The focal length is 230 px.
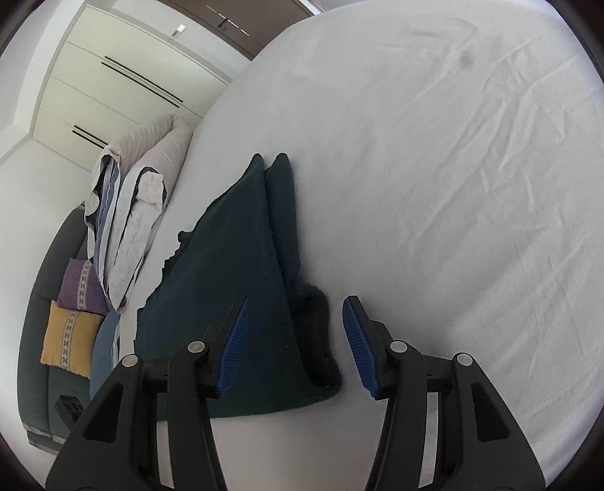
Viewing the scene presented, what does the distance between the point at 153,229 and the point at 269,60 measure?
2.449 feet

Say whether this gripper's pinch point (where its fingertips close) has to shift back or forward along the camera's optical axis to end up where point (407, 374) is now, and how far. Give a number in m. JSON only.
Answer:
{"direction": "back", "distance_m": 0.068}

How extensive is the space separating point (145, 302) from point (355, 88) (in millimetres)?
673

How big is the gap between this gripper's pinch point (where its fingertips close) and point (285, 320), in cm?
4.3

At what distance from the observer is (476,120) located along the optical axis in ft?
0.390

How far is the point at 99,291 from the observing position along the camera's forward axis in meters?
1.069

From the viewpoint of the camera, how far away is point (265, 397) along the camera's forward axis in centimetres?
15.9

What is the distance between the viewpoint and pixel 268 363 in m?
0.167

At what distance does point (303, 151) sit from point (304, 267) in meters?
0.140

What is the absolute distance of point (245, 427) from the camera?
164 millimetres

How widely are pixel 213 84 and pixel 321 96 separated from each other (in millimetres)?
2278

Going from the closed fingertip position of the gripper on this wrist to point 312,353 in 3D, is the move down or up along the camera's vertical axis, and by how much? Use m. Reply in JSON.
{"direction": "down", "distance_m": 0.033}

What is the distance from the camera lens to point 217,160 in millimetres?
483

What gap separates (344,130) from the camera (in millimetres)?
214

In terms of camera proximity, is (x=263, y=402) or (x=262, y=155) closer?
(x=263, y=402)

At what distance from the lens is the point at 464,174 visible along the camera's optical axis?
0.394ft

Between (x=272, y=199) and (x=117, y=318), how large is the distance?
1.142 metres

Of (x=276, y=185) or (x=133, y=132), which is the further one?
(x=133, y=132)

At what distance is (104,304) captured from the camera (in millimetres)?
1067

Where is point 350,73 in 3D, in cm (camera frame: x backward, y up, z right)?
(-24.5, 24.0, 7.1)

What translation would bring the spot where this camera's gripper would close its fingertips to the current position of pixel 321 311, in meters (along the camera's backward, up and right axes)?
(-0.030, -0.006, 0.015)

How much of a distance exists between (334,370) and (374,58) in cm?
35.5

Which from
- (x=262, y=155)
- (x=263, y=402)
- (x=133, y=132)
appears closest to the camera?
(x=263, y=402)

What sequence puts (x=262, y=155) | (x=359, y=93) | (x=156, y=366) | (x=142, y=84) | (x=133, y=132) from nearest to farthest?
1. (x=156, y=366)
2. (x=359, y=93)
3. (x=262, y=155)
4. (x=133, y=132)
5. (x=142, y=84)

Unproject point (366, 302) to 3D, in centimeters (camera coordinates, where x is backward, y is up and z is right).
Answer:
(-14.4, -3.3, 4.4)

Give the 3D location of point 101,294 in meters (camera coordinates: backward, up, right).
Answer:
(-1.073, -0.277, -1.240)

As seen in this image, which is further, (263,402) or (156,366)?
(263,402)
